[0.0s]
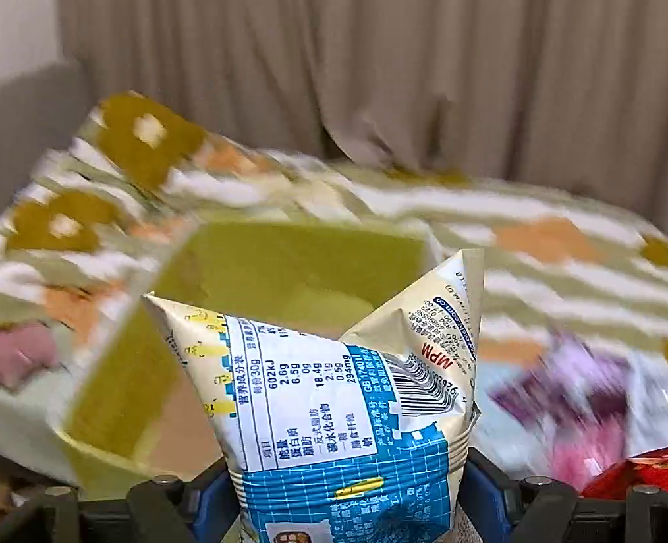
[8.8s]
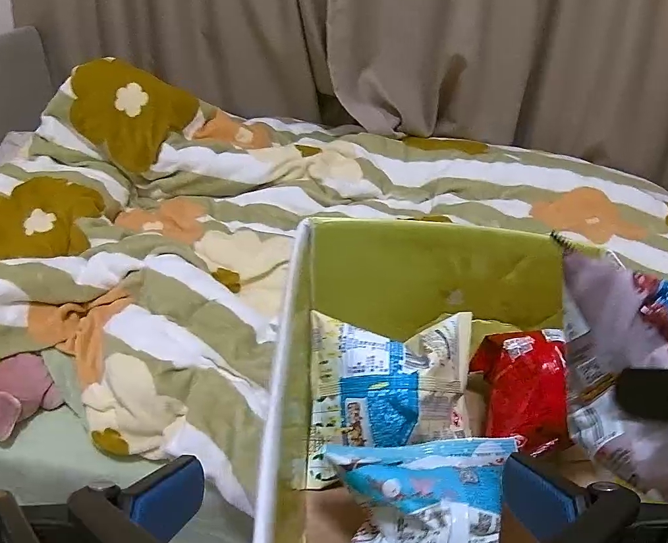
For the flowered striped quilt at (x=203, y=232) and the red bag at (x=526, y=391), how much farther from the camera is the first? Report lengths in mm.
571 mm

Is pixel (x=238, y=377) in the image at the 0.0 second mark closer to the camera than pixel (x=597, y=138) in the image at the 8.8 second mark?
yes

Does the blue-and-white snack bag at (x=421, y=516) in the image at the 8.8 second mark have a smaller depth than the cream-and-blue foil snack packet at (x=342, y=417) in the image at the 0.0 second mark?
no

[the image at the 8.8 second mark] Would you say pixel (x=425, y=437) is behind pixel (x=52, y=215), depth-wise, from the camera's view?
no

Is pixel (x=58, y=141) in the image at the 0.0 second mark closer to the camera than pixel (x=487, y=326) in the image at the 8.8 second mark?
no

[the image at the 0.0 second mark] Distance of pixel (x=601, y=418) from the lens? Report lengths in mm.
360 mm

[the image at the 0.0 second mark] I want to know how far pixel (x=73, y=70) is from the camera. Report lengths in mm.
1402 mm

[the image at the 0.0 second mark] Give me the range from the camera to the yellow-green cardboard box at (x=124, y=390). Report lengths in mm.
346 mm

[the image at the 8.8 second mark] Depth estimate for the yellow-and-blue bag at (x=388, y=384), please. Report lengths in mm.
287 mm

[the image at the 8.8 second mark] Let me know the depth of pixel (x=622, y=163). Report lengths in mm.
1348 mm

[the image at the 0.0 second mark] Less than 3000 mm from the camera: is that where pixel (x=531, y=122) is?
yes

